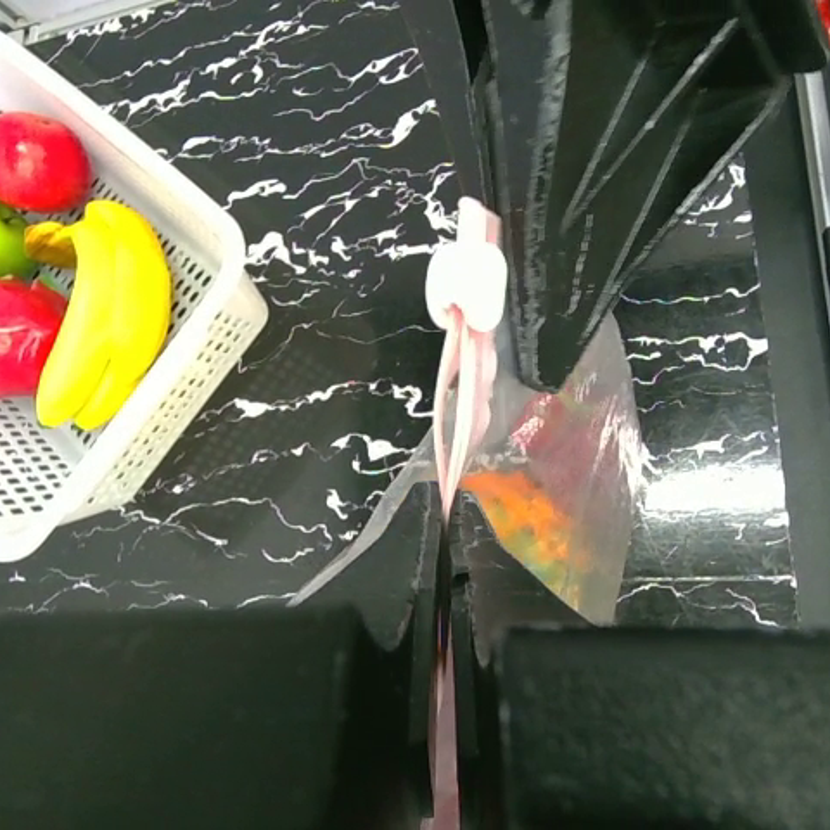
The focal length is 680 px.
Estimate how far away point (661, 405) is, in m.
0.42
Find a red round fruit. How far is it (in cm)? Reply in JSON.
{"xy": [33, 163], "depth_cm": 51.7}
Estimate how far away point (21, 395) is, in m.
0.50
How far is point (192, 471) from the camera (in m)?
0.51
